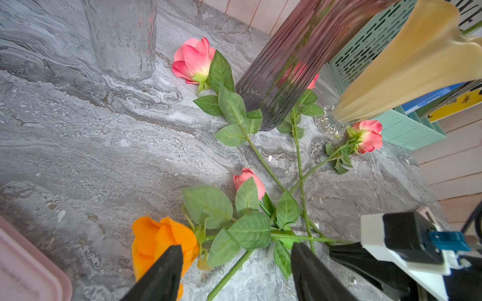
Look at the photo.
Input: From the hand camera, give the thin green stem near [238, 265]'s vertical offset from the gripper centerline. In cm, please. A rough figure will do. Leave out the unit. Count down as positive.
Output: 10
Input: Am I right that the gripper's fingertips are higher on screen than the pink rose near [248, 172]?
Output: no
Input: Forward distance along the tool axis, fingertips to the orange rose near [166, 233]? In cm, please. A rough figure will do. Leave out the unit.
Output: 3
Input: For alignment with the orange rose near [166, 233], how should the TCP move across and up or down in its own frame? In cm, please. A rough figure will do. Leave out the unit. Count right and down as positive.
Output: (-6, 3)
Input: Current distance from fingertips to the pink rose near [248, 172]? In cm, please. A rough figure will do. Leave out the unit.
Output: 13
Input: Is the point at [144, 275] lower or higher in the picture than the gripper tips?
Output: lower
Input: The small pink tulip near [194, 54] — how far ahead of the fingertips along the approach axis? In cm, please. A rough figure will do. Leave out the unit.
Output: 22
